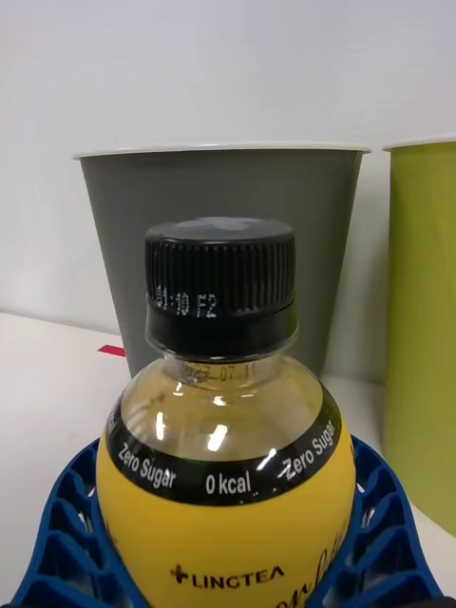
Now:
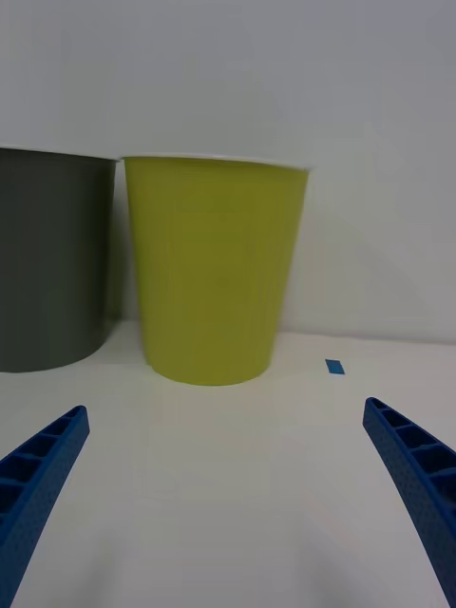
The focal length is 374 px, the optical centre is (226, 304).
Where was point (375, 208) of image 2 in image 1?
out of view
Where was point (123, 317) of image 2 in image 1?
[327, 368]
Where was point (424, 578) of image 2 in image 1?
out of view
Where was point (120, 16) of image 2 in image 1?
out of view
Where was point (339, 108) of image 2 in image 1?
out of view
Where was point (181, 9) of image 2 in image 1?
out of view
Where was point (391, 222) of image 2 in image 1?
out of view
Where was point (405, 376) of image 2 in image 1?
out of view
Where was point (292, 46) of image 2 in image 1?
out of view
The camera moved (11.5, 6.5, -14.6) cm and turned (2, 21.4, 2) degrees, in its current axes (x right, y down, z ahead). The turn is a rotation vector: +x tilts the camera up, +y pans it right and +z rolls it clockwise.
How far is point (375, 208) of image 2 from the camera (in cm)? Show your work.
Same point in image 1: out of view, so can't triangulate
Estimated depth ≈ 49.8 cm
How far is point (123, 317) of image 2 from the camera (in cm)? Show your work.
Same point in image 1: (327, 368)
Lens distortion: small
With the camera's turn undone = (327, 368) rotated by (-2, -21.4, -2) degrees = (187, 378)
Shift in x = 187 − 123 = 64 px
Pixels from centre = 187 − 226 = -39 px
Depth = (focal length × move right − pixels from centre × move ahead) / shift = (374 × 11.5 − (-39) × (-14.6)) / 64 = (4301 − 569.4) / 64 = 3731.6 / 64 = 58.3 cm
